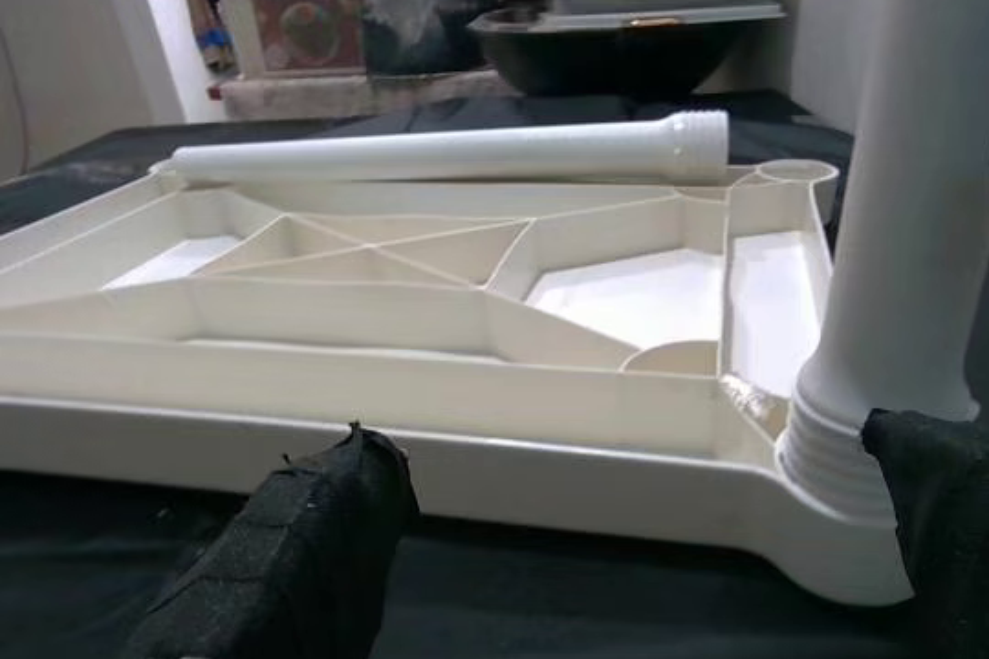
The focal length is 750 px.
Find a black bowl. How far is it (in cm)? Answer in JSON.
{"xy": [535, 54], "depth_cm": 88.9}
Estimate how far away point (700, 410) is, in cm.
24.5
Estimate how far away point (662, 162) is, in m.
0.473
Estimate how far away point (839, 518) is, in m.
0.204
